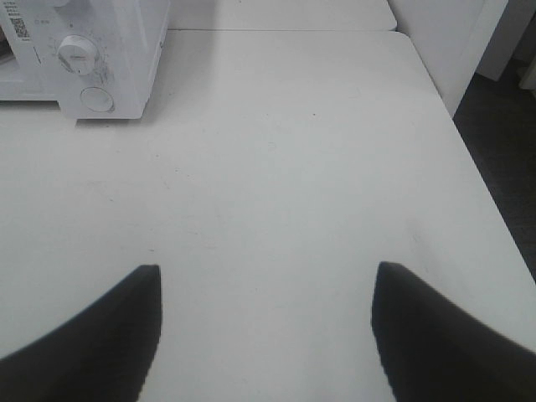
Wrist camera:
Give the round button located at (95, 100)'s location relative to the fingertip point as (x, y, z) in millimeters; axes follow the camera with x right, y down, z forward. (-200, -129, 369)
